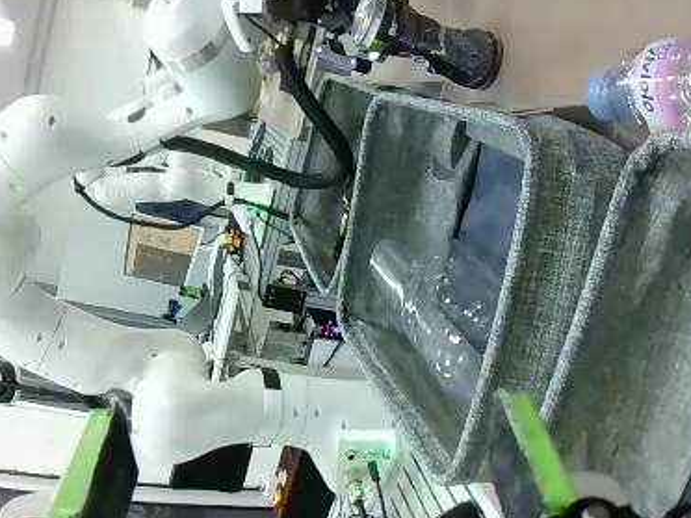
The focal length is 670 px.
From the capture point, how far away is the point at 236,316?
8.227 feet

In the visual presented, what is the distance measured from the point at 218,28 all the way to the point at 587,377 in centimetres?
56.0

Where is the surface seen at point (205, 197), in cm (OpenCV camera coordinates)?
(-51.6, -22.6, 243.8)

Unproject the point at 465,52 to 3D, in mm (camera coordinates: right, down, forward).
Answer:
(109, -183, 578)

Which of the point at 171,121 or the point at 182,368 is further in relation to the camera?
the point at 182,368

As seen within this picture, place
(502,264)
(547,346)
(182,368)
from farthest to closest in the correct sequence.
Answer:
1. (182,368)
2. (502,264)
3. (547,346)

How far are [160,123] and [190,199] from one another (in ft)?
5.746

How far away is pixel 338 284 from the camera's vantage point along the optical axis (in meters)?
0.646

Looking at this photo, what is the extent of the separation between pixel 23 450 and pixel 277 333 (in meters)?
2.058

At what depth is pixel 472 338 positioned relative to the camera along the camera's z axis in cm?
54.8

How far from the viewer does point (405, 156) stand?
23.93 inches

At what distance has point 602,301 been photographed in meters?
0.296

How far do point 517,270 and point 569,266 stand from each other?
0.100 feet

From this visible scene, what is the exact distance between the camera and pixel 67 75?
542.1 centimetres

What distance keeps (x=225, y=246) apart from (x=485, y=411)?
99.31 inches

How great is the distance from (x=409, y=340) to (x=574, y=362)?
326 mm

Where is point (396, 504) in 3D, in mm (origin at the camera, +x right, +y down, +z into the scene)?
(77, 353, 926)

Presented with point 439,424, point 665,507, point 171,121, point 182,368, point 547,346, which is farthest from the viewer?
point 182,368

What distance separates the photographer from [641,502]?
0.317 meters

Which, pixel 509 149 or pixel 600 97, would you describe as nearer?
pixel 600 97

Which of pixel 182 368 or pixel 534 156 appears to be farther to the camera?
pixel 182 368

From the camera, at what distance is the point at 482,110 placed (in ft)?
1.242

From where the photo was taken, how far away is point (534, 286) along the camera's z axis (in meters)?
0.345
